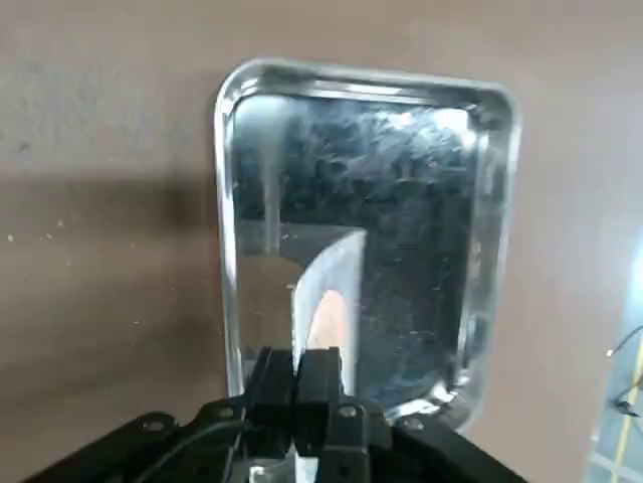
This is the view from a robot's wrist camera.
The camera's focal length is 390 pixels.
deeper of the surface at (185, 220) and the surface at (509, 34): surface at (509, 34)
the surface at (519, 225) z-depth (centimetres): 32.0
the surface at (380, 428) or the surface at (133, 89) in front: surface at (380, 428)
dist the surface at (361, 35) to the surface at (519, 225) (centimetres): 20.0
